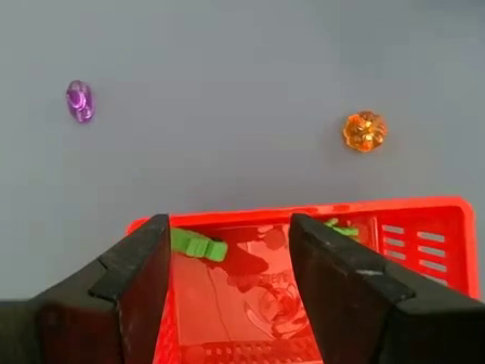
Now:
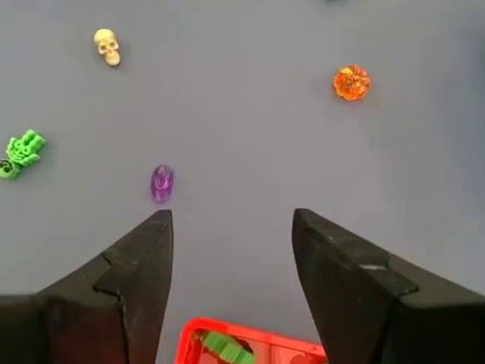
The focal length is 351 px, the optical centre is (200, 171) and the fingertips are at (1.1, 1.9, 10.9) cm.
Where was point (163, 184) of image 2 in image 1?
[79, 101]
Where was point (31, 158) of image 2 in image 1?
out of view
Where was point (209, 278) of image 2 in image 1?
[162, 182]
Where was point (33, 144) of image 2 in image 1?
out of view
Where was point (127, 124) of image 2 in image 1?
[20, 47]
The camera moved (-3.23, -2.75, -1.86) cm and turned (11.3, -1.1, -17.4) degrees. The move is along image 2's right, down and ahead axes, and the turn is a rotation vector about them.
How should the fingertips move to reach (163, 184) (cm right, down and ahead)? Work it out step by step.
Match in image 1: (79, 101)
Lens distortion: small
With the camera's turn undone = (79, 101) rotated by (-11.3, 1.1, 17.4) degrees = (105, 140)
Parallax in x = 105 - 163 = -58 px
Pixels from centre = 105 - 200 = -95 px
Depth = (focal length × move right - pixels from centre × move ahead) / parallax = (351 × (-3.23) - (-95) × (-1.86)) / (-58) = (-1133.73 - 176.7) / (-58) = -1310.43 / (-58) = 22.6 cm
Right of the camera = (x - centre x) × depth / focal length = (163 - 200) × 22.6 / 351 = -2.4 cm
Down from the camera = (y - centre y) × depth / focal length = (184 - 171) × 22.6 / 351 = 0.8 cm
From the fingertips = (right, down, depth) - fingertips = (-2.4, 0.8, 22.6) - (1.1, 1.9, 10.9) = (-3.5, -1.1, 11.7) cm
Would the fingertips close on that exact spot? no
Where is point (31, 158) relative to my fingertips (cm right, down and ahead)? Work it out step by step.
Match in image 1: out of view, so can't triangulate
Depth ≈ 22.4 cm
Right of the camera = (x - centre x) × depth / focal length = (31 - 200) × 22.4 / 351 = -10.8 cm
Down from the camera = (y - centre y) × depth / focal length = (158 - 171) × 22.4 / 351 = -0.8 cm
From the fingertips = (right, down, depth) - fingertips = (-10.8, -0.8, 22.4) - (1.1, 1.9, 10.9) = (-11.9, -2.7, 11.5) cm
Would the fingertips close on that exact spot? no
